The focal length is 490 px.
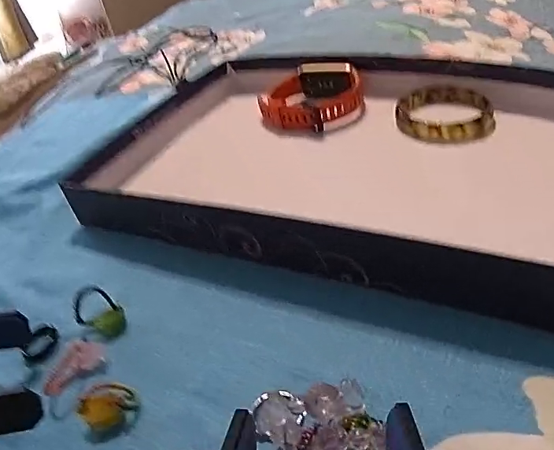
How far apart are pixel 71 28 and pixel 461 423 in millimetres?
2796

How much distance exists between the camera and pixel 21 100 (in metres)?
2.00

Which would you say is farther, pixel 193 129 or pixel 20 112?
pixel 20 112

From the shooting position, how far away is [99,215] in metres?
0.27

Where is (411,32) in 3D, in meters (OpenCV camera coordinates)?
(0.162, -0.249, 0.565)

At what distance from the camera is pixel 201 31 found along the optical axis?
3.580 feet

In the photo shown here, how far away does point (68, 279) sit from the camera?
0.25 m

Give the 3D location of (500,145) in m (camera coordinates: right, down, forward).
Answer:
(0.125, -0.049, 0.252)

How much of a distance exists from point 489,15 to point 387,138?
0.58 meters

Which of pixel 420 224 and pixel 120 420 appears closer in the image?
pixel 120 420

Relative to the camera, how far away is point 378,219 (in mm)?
224

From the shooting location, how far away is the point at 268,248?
0.21m

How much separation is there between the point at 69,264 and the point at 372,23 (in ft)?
1.68

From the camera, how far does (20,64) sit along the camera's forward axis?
2.06 m

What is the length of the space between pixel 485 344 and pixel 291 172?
153mm

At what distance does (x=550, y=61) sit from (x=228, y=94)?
0.39 m

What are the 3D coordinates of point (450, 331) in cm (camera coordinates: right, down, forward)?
(6.3, 3.8, 16.4)

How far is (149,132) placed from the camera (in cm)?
33.6

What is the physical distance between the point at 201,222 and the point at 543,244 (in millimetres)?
153

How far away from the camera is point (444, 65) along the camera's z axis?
298 mm

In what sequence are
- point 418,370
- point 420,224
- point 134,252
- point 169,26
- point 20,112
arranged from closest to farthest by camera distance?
point 418,370, point 420,224, point 134,252, point 169,26, point 20,112

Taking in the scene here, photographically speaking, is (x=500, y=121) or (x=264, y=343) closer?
(x=264, y=343)

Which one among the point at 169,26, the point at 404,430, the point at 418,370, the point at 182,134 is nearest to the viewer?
the point at 404,430
